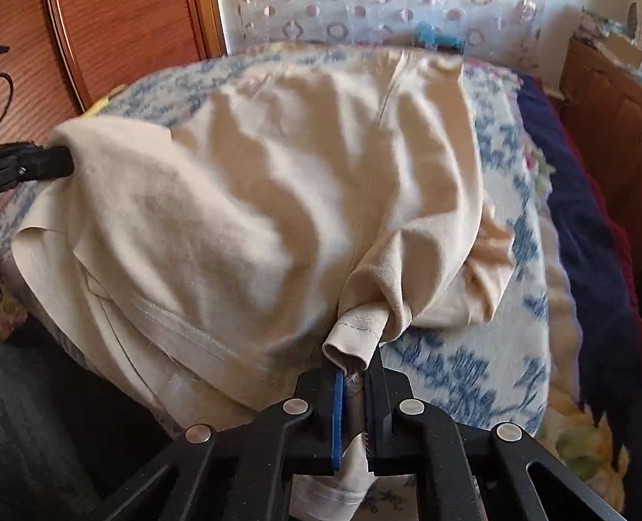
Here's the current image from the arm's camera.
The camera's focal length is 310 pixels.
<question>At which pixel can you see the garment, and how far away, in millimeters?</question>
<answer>[278, 204], 140 mm</answer>
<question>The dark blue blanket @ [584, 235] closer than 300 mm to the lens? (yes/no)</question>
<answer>No</answer>
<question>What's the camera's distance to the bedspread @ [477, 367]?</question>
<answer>115 mm</answer>
